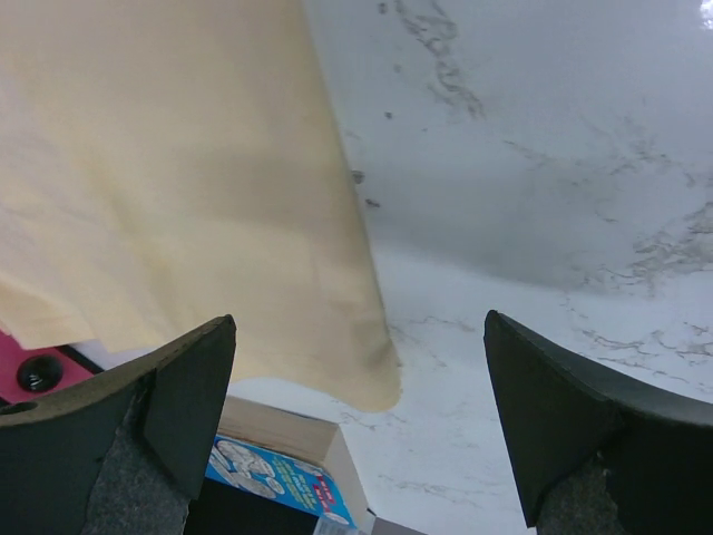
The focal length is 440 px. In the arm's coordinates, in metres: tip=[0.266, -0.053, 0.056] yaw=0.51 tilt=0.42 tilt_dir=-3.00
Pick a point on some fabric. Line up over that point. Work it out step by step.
Fabric: at (176, 194)
Spot straight below the gripper: (398, 251)
Offset right in the picture: about -0.109 m
Offset up in the picture: about 0.005 m
Picture right, in the arm's axes = (cos(yaw), sin(yaw)) = (cos(0.51), sin(0.51)) = (0.873, 0.488)
Picture up, in the arm's axes = (-sin(yaw), cos(yaw)) = (-0.488, 0.873)
Move = offset right * picture right + offset up * picture up = -0.109 * (0.873, 0.488) + 0.005 * (-0.488, 0.873) = (-0.098, -0.049) m
New position = tip + move = (0.266, -0.053) + (-0.098, -0.049) = (0.168, -0.102) m
Length of the move = sqrt((-0.098)^2 + (-0.049)^2) = 0.110 m
Lined up before the move (within 0.02 m)? 0.110 >= 0.02, so no
